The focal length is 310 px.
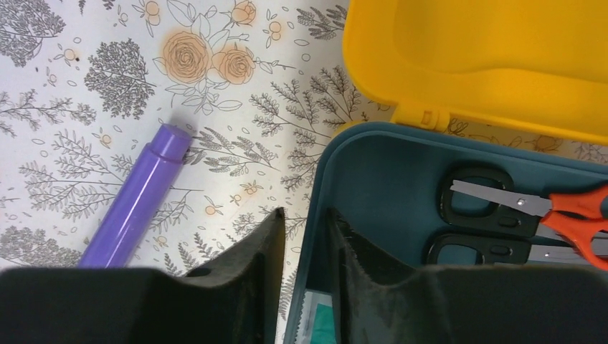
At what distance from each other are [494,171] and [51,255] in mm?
372

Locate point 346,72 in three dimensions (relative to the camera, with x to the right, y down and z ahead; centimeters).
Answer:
(3.0, -7.9, 23.7)

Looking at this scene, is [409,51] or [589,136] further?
[409,51]

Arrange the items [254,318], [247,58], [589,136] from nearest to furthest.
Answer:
[254,318] → [589,136] → [247,58]

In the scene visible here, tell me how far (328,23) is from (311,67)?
0.034m

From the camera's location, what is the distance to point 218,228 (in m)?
0.273

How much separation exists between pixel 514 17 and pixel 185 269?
0.999 ft

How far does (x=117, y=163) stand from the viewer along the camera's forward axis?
0.880ft

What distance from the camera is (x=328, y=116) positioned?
24.5 centimetres

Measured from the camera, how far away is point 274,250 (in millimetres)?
109

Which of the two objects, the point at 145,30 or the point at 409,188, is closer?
the point at 409,188

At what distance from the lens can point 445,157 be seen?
0.464 feet

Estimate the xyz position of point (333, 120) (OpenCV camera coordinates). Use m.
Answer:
(0.021, -0.043, 0.245)

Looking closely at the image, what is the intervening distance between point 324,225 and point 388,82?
2.73 inches

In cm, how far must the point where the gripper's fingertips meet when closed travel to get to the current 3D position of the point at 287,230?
12.4

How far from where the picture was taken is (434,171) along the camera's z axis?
5.68 inches

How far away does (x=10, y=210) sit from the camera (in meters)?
0.286

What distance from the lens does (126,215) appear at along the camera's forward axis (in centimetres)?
24.6

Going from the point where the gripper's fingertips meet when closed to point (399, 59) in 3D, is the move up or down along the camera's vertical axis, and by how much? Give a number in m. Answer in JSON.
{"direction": "up", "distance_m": 0.070}

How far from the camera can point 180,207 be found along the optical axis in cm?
27.2

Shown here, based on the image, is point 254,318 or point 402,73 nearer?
point 254,318

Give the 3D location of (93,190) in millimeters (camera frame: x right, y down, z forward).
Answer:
(-191, 14, 276)

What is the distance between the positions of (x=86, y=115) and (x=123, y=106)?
0.035 m

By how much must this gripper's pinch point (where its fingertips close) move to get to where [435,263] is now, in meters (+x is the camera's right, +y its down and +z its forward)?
(0.064, 0.025, 0.003)

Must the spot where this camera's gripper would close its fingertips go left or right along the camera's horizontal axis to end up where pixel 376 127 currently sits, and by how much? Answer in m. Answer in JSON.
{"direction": "right", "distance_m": 0.029}

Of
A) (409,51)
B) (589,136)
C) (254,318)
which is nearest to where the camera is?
(254,318)

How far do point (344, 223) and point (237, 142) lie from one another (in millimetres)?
161
